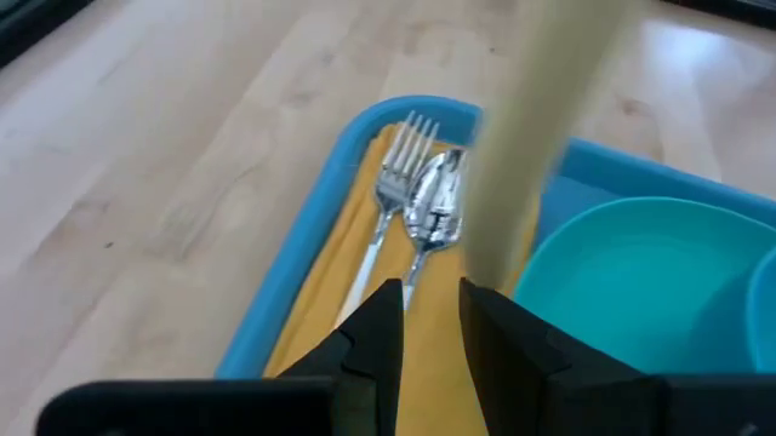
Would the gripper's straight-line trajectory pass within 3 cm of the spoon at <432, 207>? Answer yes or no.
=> Yes.
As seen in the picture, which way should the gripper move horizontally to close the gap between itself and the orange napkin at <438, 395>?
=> right
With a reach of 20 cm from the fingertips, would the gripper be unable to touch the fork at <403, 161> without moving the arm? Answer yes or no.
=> No.
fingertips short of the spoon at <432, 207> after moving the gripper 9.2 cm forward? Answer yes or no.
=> Yes.
